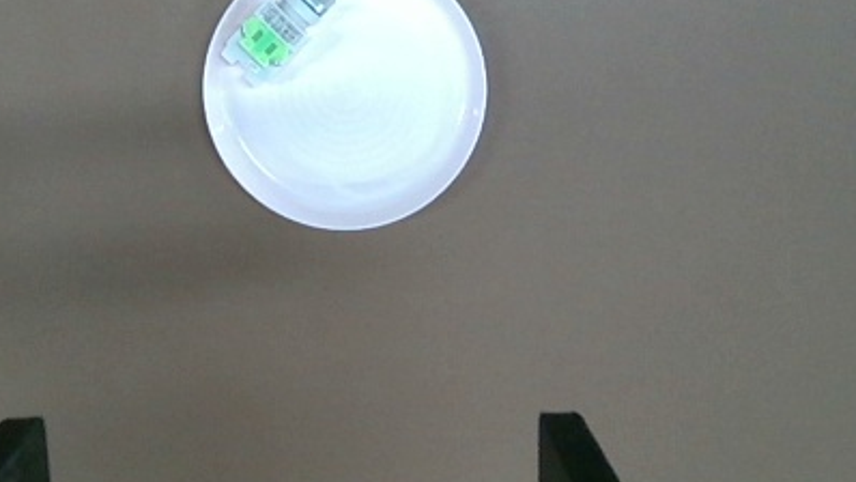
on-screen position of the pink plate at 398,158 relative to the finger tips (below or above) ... above
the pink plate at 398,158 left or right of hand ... right
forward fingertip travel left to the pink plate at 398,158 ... 398 mm
